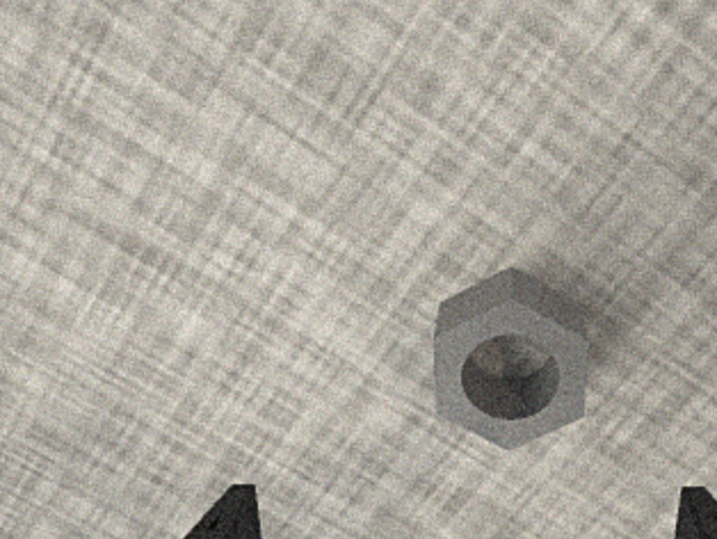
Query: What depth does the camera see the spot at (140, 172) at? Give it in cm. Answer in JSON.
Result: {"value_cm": 21.1}
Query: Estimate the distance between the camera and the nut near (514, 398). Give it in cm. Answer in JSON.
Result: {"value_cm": 20.7}
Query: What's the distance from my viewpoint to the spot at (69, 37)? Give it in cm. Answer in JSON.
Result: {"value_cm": 20.0}
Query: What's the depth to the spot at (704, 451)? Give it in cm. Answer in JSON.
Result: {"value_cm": 21.5}
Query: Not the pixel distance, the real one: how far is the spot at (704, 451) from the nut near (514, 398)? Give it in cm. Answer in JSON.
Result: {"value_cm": 6.1}
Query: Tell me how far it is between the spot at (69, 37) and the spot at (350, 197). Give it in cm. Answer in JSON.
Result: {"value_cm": 7.7}
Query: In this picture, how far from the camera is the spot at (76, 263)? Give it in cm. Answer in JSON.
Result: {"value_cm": 22.6}
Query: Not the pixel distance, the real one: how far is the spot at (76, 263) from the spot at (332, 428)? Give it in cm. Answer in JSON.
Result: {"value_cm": 8.4}
